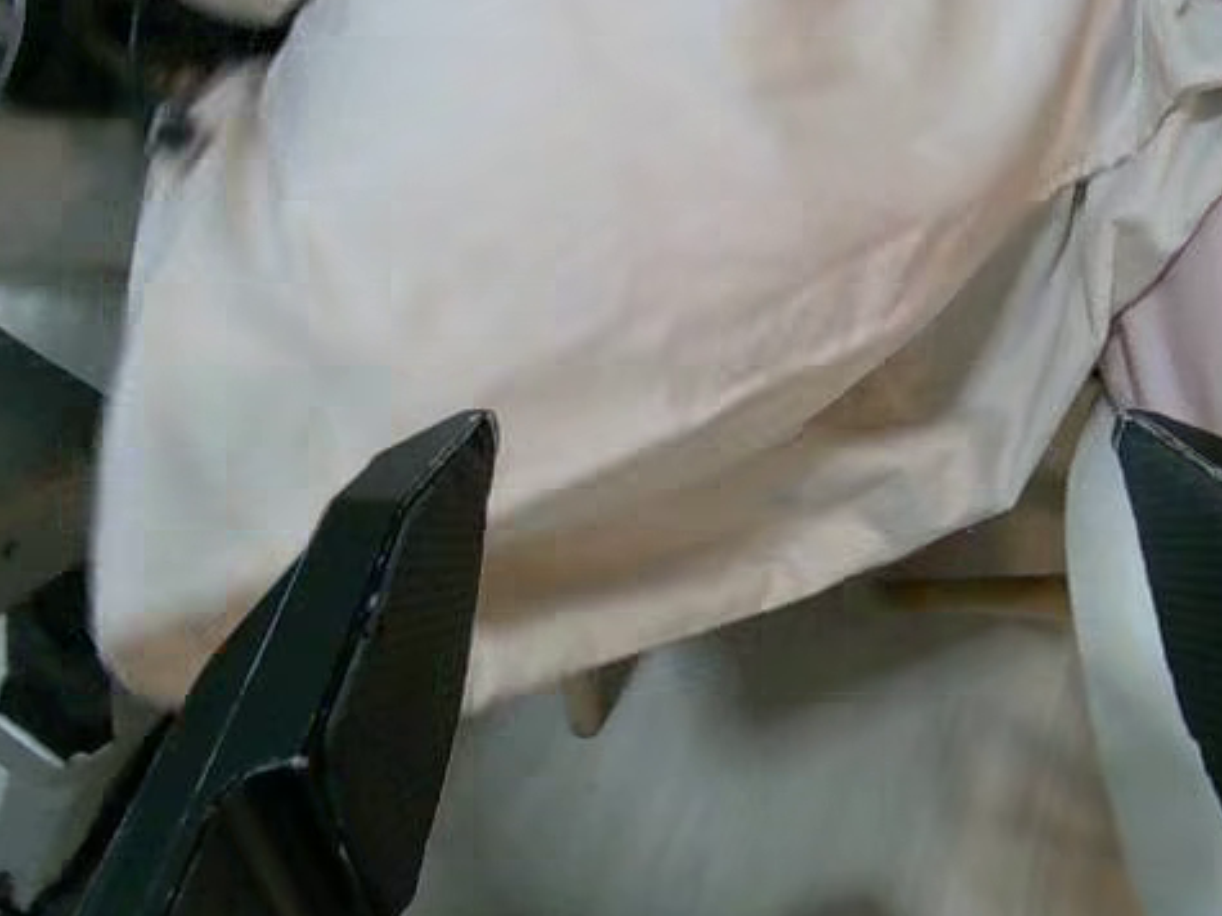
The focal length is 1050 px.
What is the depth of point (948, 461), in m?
0.321
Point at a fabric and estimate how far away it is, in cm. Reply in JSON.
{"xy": [752, 91], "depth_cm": 26.0}
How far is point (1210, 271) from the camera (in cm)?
33.8
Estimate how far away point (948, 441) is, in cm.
32.3
